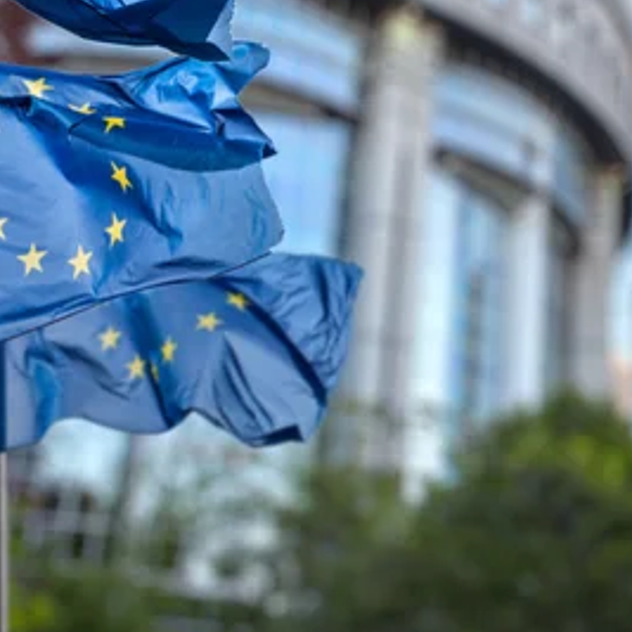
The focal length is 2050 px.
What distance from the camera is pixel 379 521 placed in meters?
37.6

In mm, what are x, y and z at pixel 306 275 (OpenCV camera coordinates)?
(-57, -243, 12417)

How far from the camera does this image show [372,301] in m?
61.8

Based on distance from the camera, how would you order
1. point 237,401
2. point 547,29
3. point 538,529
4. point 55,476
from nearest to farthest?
point 237,401 → point 538,529 → point 55,476 → point 547,29

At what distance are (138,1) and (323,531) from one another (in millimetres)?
28628

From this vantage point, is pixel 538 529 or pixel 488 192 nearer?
pixel 538 529

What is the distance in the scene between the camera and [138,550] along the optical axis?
38025 mm

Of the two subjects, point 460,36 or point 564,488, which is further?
point 460,36

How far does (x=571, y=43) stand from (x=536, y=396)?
1173cm

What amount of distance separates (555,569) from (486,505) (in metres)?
1.72

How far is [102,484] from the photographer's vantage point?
55666mm

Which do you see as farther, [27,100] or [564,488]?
[564,488]

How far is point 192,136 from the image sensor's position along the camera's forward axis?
10.1 meters

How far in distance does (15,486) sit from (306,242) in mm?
31139

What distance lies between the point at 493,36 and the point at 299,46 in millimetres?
6524

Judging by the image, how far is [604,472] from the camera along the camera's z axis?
41598 mm

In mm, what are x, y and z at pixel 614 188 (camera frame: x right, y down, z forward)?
(11095, -4778, 77009)

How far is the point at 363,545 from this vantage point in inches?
1434

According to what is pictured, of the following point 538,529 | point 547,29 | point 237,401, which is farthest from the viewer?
point 547,29

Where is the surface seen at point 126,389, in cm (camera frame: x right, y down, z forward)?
(-111, 43, 1201)

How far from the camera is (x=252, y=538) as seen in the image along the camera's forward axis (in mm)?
45175

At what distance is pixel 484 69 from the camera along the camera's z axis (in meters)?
65.5

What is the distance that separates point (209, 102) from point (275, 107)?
51515mm
